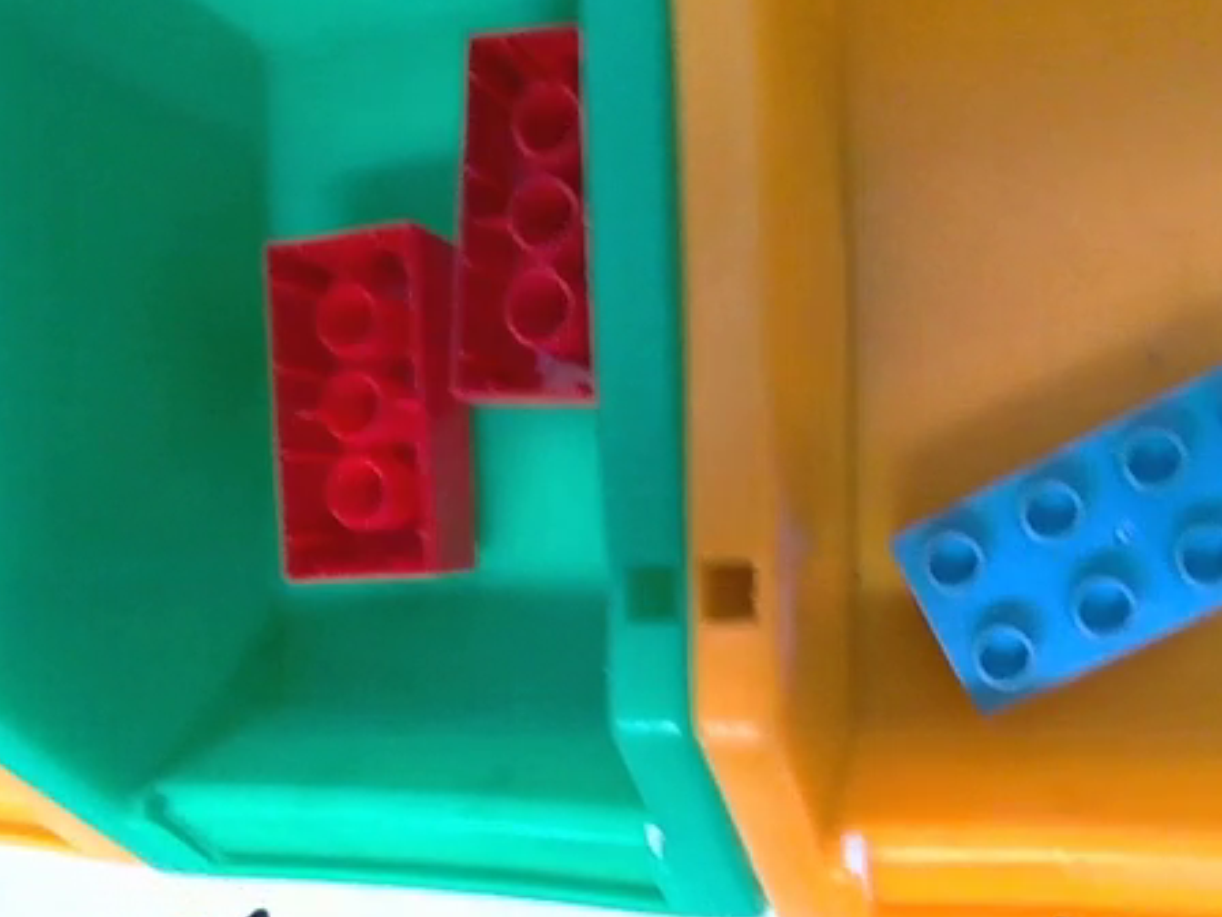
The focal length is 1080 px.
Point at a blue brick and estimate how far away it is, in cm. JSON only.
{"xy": [1144, 525], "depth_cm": 15.9}
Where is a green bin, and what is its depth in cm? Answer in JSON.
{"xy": [72, 236], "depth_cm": 17.7}
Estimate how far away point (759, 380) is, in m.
0.119
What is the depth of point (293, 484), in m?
0.203
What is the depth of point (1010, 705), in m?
0.167
